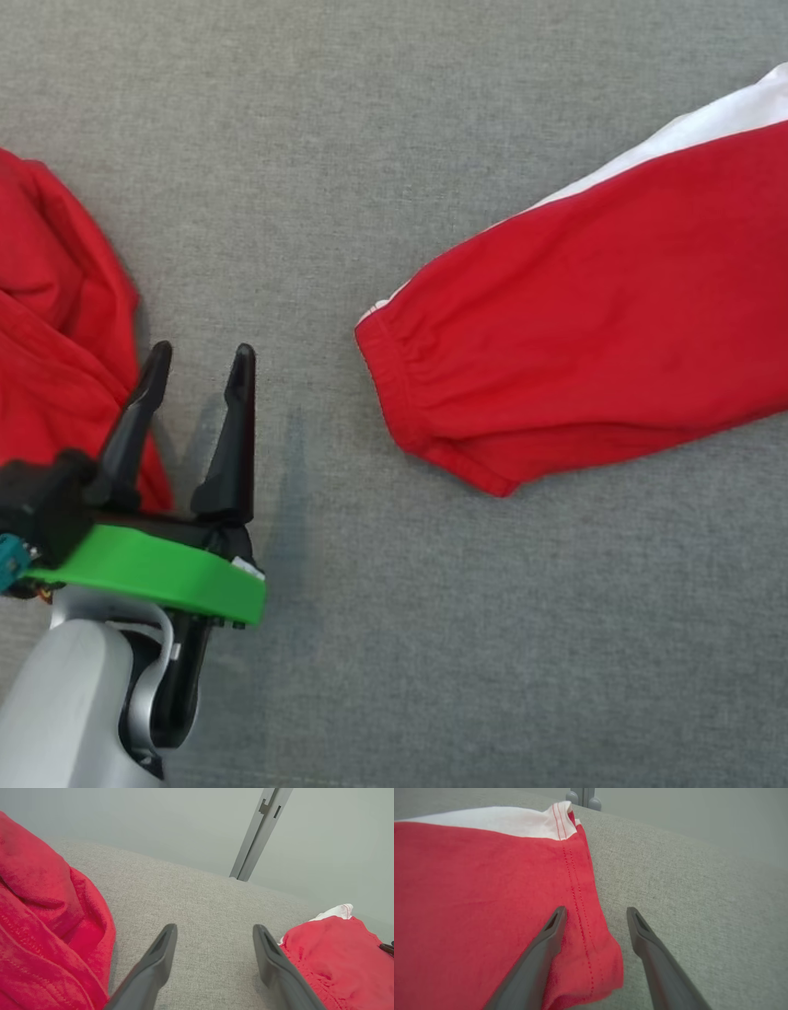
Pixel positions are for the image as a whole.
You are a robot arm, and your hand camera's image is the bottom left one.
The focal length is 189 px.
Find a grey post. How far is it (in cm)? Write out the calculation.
Position in the image: (259, 829)
Endpoints: (249, 825), (270, 835)
Size in pixels = √((270 - 249)² + (835 - 825)²) = 23 px
Real size ≈ 7.7 cm
Depth = focal length × real size / size in pixels = 189 × 7.7 / 23 = 63.3 cm
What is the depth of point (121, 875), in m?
0.264
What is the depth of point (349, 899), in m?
0.784
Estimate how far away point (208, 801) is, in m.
0.536
